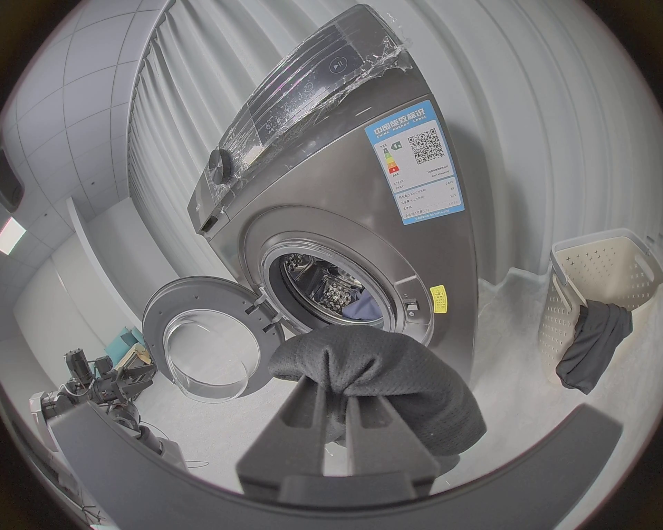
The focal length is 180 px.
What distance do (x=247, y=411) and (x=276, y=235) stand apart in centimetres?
95.2

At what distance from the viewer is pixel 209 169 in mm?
255

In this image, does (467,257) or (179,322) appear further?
(179,322)

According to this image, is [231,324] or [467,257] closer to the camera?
[467,257]

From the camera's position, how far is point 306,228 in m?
0.273

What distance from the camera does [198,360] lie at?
42.9 cm

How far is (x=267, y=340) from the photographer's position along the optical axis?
0.492 meters

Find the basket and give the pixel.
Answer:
(608,263)

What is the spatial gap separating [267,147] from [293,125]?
48 millimetres

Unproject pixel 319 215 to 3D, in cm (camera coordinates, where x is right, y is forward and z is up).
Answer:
(-1.6, 24.1, 6.7)

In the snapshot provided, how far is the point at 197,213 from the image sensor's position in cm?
38.0

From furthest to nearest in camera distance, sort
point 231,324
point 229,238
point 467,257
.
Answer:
point 231,324, point 229,238, point 467,257

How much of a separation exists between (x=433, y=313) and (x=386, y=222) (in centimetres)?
16.1

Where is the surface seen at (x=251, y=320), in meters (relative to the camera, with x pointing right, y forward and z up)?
(-0.222, 0.463, -0.156)

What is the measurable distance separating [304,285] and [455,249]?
53.6cm

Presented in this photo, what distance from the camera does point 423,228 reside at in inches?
7.17

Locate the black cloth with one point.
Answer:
(387, 380)

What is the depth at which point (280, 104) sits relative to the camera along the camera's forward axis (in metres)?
0.154

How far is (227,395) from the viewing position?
0.420m
